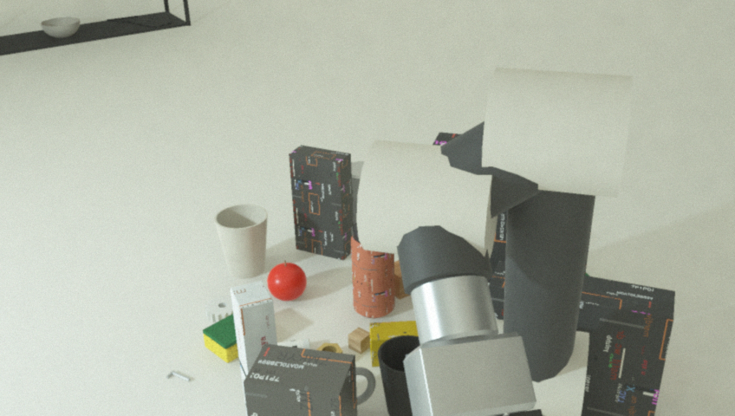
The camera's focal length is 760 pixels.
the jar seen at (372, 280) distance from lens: 1.08 m.
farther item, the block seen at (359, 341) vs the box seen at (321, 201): The box.
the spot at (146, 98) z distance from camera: 2.01 m.
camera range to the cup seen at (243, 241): 1.18 m.
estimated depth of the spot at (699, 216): 1.37 m.
